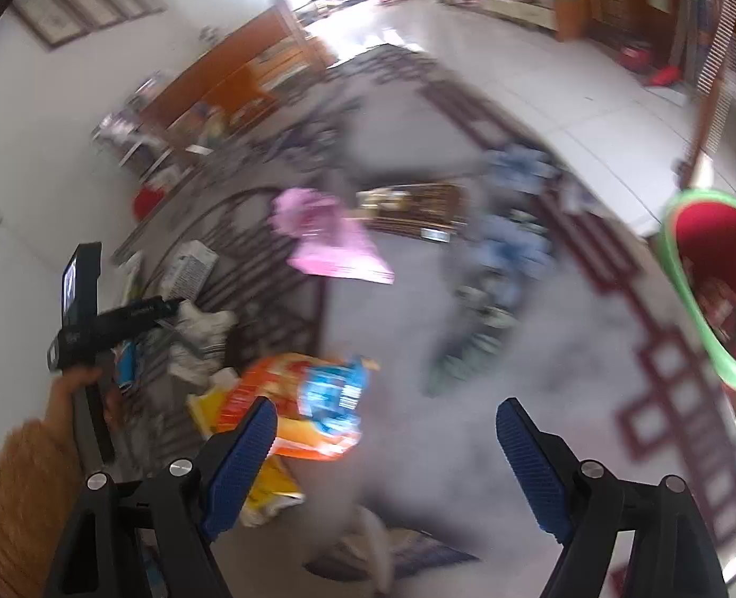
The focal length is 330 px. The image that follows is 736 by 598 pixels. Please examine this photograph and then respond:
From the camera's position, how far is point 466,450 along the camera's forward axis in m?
0.184

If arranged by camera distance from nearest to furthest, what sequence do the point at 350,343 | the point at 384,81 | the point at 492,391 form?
1. the point at 492,391
2. the point at 350,343
3. the point at 384,81

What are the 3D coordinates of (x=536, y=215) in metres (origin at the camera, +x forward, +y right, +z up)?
(0.229, 0.132, 0.068)

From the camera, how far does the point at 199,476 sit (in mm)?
69

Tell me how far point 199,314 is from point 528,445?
0.335 m

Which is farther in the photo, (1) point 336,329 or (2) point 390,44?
(2) point 390,44

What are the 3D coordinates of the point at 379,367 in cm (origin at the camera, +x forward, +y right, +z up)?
(23.5, 0.8, -5.0)

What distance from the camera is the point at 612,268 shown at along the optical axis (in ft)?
0.606

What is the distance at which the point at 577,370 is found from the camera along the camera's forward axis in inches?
6.79

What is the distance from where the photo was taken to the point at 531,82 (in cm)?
136.3

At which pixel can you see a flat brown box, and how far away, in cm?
(412, 209), 25.1 cm

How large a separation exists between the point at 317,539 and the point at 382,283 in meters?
0.211

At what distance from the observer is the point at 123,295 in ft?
1.563

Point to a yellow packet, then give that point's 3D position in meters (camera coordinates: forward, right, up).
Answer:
(269, 480), at (0.209, -0.075, -0.134)

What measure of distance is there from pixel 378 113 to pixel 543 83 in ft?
5.426

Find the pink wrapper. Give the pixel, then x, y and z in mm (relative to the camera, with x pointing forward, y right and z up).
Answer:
[328,241], at (252, -31, 45)

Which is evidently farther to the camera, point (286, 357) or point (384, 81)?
point (384, 81)

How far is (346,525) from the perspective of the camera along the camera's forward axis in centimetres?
19.3

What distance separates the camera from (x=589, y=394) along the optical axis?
16.2cm

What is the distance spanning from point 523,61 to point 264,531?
2376 mm
